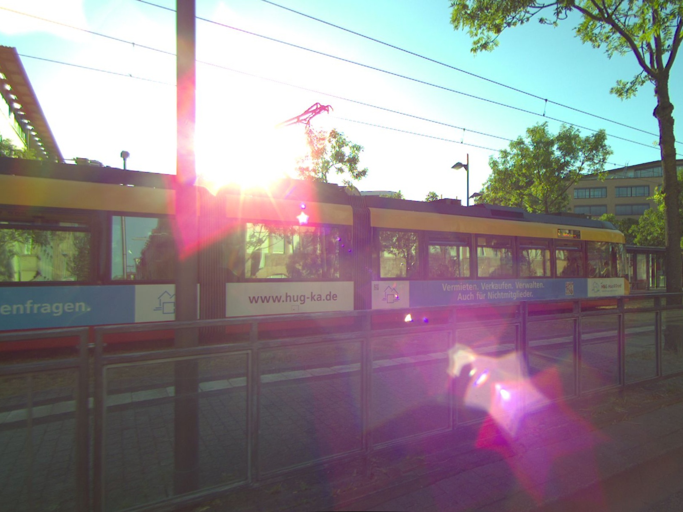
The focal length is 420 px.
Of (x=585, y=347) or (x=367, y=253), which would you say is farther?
(x=367, y=253)

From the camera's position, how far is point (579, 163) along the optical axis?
21.2 m

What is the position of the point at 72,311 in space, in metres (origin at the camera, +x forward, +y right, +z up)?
(7.30, -4.53, -0.90)

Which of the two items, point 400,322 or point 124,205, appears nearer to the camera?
point 124,205

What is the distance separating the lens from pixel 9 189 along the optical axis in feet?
22.9

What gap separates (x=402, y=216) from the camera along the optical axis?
420 inches

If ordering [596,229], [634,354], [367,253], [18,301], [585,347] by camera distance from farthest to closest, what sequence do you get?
[596,229] > [367,253] > [18,301] > [585,347] > [634,354]

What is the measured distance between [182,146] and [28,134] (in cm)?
4991

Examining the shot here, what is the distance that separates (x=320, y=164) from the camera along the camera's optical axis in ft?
53.9

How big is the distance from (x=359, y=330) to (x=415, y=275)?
2264 mm

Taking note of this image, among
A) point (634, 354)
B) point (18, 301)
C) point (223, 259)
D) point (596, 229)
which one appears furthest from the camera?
point (596, 229)

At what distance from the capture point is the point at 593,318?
37.7ft

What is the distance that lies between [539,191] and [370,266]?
1536 centimetres

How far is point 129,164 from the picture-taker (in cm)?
849

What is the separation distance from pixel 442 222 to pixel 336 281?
3.58 m

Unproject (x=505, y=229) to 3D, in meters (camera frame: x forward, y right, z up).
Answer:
(12.45, 4.94, 0.77)

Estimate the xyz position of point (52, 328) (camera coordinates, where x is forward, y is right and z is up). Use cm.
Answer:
(716, -476, -116)

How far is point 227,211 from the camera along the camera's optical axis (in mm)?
8618

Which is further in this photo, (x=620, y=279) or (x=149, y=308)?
(x=620, y=279)

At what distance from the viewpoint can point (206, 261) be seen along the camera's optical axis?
8261 millimetres

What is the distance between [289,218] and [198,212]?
1.87 m

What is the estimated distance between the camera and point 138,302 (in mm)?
7756

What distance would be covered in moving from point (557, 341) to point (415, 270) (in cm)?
517
